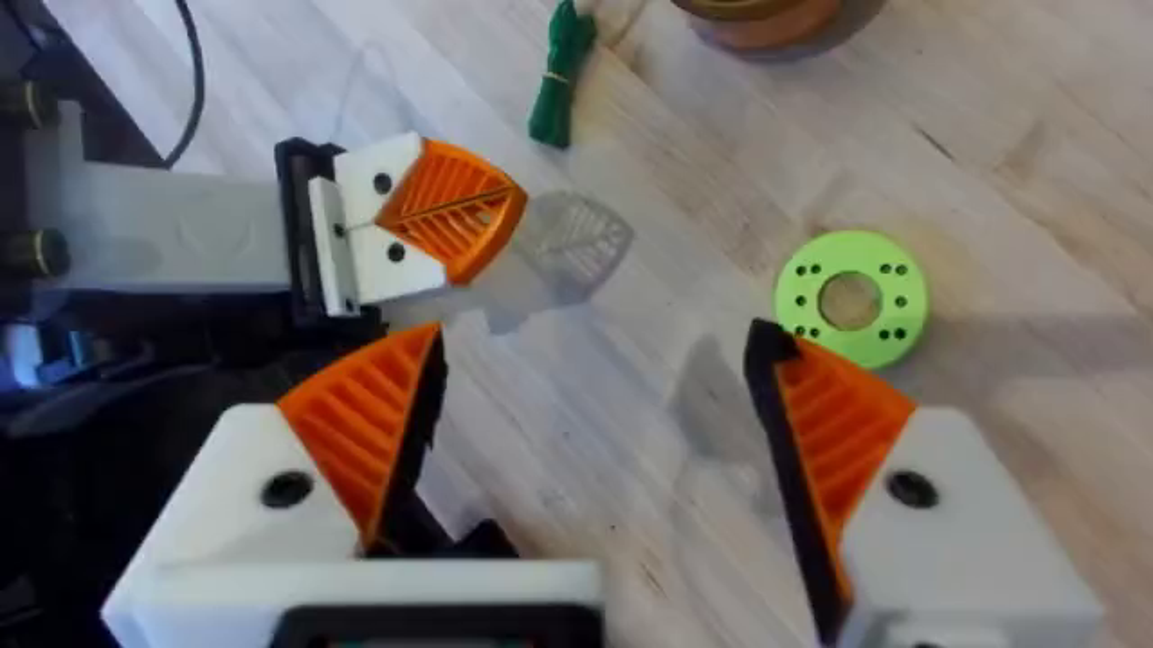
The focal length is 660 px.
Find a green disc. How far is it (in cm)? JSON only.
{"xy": [842, 254], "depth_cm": 40.6}
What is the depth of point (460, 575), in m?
0.138
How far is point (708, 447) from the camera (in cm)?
45.4
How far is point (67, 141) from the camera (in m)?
0.268
